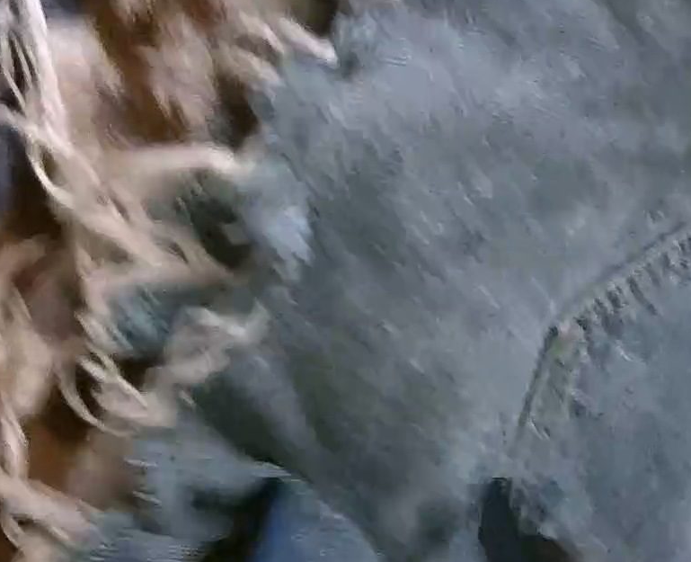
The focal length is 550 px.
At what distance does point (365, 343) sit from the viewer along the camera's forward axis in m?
0.131

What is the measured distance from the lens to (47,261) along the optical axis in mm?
118

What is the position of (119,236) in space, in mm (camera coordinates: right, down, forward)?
(-53, -11, 121)

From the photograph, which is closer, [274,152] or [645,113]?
[274,152]

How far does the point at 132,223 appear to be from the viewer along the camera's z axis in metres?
0.122

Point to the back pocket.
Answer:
[672, 382]

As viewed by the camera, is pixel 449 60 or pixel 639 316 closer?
pixel 449 60

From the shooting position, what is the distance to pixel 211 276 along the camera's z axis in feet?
0.415

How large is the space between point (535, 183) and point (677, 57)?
89 millimetres

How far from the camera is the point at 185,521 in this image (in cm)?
11.9

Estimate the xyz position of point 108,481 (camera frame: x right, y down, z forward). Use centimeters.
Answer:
(-6.0, 4.8, 12.1)

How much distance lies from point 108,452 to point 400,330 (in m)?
0.078

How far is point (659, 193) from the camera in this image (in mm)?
164

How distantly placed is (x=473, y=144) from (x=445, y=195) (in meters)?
0.017

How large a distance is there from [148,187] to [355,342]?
0.061 meters

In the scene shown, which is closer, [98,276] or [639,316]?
[98,276]

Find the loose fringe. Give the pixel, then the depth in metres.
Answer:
(120, 243), 0.121 metres

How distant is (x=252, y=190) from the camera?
0.407 ft

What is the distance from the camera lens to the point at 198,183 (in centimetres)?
12.3
